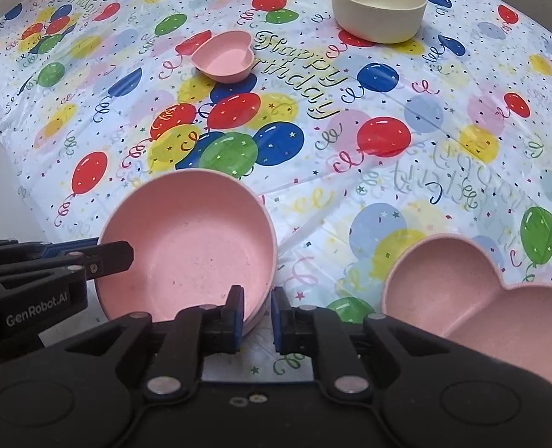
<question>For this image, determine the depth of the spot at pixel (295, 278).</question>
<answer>21.2cm.</answer>
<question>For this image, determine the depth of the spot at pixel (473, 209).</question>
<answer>21.5cm.</answer>
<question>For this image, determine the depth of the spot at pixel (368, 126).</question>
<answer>25.4cm.</answer>
